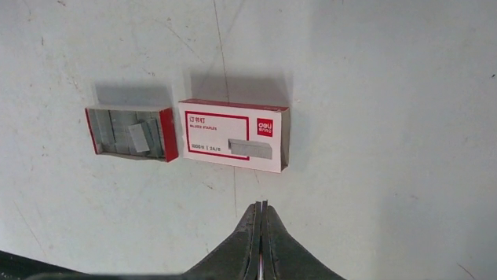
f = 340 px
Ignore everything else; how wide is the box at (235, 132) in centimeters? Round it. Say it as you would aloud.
four centimetres
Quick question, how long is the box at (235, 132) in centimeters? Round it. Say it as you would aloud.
seven centimetres
